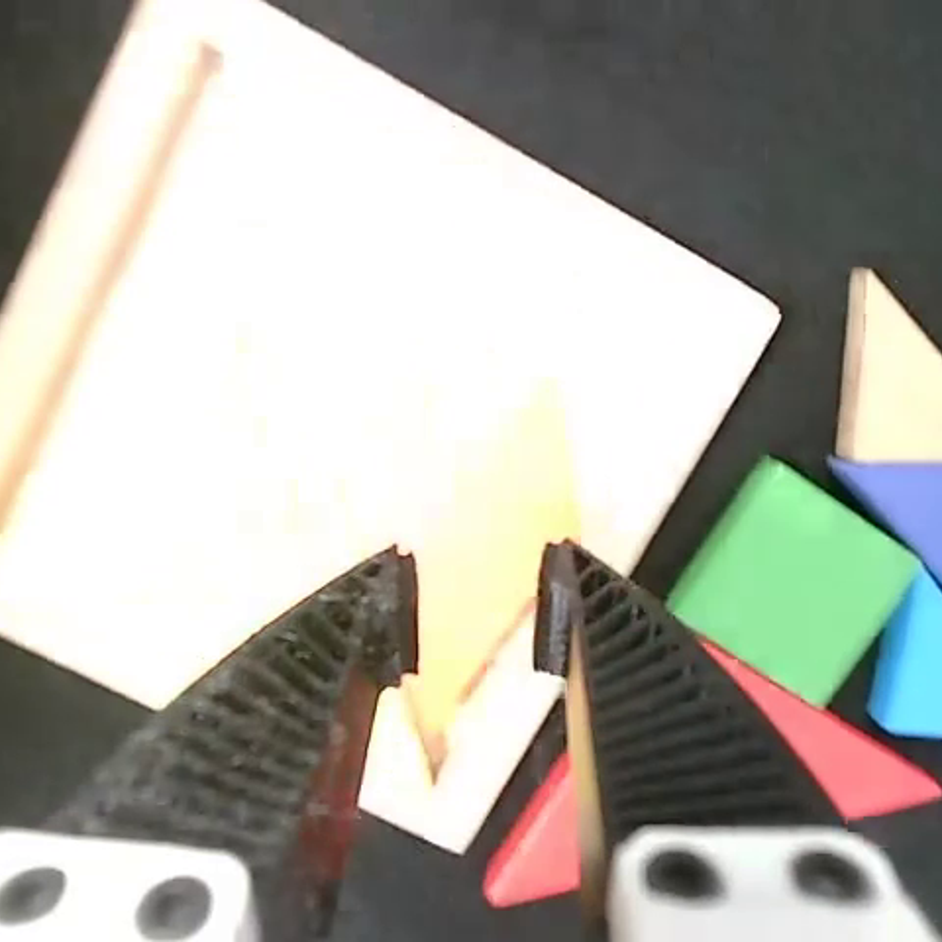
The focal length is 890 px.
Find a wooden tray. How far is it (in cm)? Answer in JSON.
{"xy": [352, 295], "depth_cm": 16.7}
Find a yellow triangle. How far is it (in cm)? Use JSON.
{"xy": [507, 493], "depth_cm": 17.1}
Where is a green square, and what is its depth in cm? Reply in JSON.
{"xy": [791, 574], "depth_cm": 17.5}
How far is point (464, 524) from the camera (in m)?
0.17
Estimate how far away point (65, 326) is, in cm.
16.0
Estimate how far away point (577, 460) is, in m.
0.17
